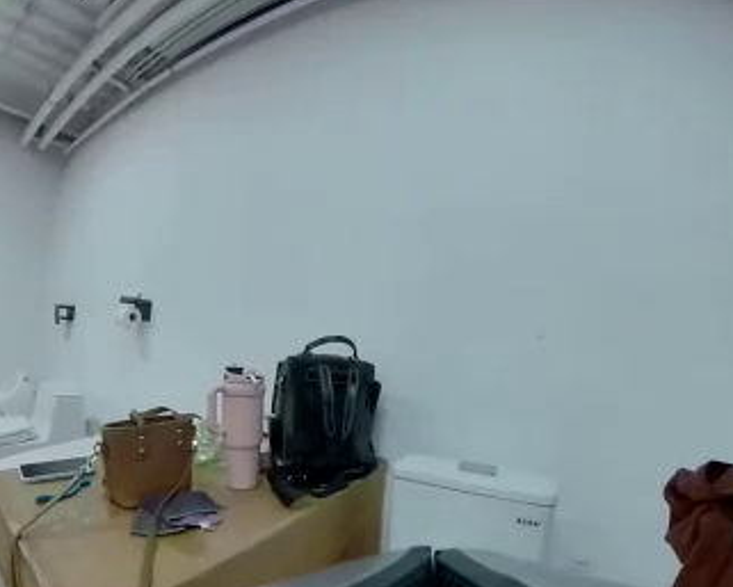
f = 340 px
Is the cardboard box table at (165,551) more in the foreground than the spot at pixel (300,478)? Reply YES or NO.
YES
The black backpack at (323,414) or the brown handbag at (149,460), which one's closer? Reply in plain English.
In the depth comparison of the brown handbag at (149,460) and the black backpack at (323,414), the closer one is the brown handbag.
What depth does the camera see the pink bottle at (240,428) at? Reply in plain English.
The depth of the pink bottle at (240,428) is 69.2 centimeters.
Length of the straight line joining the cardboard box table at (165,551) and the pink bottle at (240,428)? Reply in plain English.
As the crow flies, the cardboard box table at (165,551) to the pink bottle at (240,428) is 31.0 centimeters.
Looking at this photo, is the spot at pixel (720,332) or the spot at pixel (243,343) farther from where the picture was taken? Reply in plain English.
Between the spot at pixel (720,332) and the spot at pixel (243,343), the greater distance from the camera belongs to the spot at pixel (243,343).
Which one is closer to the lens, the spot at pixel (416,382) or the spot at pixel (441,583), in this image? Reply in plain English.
Between the spot at pixel (416,382) and the spot at pixel (441,583), the one more in the foreground is the spot at pixel (441,583).
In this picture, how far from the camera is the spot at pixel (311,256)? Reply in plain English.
Along the camera's viewing axis, the spot at pixel (311,256) is 117.0 centimeters out.
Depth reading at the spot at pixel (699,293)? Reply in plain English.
Judging by eye, the spot at pixel (699,293) is 62.8 centimeters from the camera.
